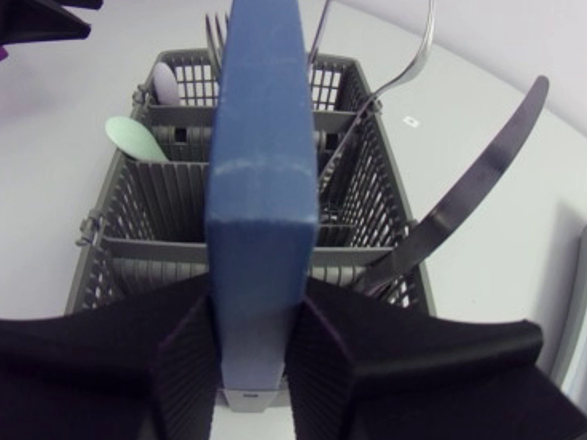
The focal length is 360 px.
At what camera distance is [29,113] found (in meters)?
0.353

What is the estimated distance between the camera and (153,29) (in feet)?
1.622

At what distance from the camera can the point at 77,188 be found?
298 mm

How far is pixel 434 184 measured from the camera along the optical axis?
0.351 m

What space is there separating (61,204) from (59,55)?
32.8cm

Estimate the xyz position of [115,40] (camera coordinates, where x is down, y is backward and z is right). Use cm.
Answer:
(-27.8, -46.8, -27.6)

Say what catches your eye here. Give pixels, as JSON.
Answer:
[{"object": "pale green spoon", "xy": [133, 136]}, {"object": "blue handle", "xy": [262, 104]}]

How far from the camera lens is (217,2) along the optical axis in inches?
22.78

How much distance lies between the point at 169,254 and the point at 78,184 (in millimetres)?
194

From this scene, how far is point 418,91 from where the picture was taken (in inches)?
17.79

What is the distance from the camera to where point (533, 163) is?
1.298 feet

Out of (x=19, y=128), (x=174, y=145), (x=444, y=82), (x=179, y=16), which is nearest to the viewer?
(x=174, y=145)

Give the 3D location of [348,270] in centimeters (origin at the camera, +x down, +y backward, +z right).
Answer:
(2.6, -18.5, 2.8)

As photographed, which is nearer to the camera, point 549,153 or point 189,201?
point 189,201

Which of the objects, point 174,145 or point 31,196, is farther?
point 31,196

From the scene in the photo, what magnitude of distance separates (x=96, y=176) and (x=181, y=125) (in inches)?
5.15

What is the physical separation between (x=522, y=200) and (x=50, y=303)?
471mm

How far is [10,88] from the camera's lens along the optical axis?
38.3 cm
